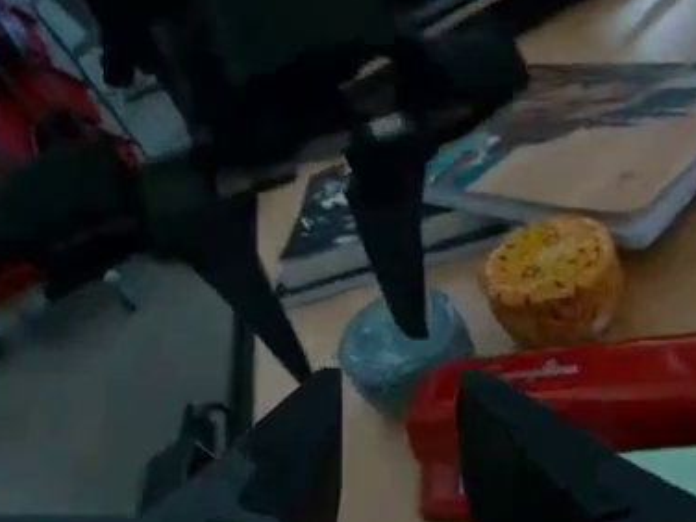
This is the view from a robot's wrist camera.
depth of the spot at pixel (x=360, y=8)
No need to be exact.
It's 162 mm away.
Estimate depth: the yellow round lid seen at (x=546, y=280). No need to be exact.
I'd estimate 266 mm.
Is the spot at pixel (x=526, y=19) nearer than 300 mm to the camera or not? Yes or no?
no
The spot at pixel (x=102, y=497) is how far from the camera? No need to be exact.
Close to 1614 mm.
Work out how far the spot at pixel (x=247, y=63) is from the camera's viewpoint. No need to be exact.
Its depth is about 159 mm.
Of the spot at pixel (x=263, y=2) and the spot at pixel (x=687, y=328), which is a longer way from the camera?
I think the spot at pixel (x=687, y=328).
